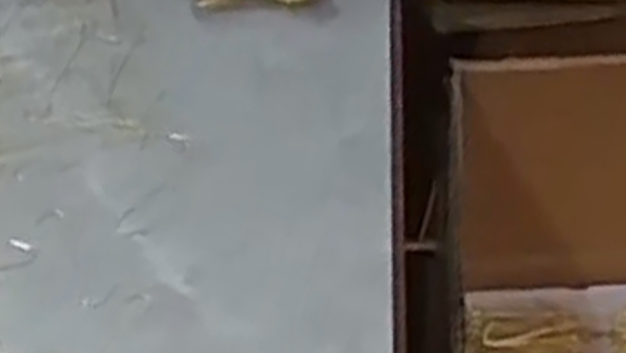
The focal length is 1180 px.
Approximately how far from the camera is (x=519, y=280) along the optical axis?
81.3 cm

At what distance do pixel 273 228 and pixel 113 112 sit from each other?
0.119 metres

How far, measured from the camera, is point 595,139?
2.418ft

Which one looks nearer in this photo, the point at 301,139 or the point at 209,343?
the point at 209,343

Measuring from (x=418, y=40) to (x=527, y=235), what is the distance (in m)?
0.173

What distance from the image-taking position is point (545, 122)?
0.728m

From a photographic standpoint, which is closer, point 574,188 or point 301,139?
point 301,139

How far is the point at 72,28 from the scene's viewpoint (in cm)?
62.8

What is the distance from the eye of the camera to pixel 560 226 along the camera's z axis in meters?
0.787

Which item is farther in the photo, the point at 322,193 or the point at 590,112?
the point at 590,112

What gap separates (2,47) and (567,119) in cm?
33.9

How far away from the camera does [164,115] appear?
1.843 ft

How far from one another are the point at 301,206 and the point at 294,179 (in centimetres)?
1.6

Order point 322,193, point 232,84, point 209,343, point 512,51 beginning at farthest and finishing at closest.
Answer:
1. point 512,51
2. point 232,84
3. point 322,193
4. point 209,343

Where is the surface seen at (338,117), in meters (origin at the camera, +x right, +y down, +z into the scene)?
(0.012, -0.028, 0.551)

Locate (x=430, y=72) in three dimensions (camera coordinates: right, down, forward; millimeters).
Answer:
(68, -61, 692)

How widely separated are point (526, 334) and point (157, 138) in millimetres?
336

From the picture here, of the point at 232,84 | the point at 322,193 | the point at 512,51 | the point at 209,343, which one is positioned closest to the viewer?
the point at 209,343

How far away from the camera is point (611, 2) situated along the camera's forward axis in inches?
28.05

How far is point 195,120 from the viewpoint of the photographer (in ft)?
1.819

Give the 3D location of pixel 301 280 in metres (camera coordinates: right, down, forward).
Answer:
(-0.005, 0.041, 0.468)

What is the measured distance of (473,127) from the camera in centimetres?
72.4
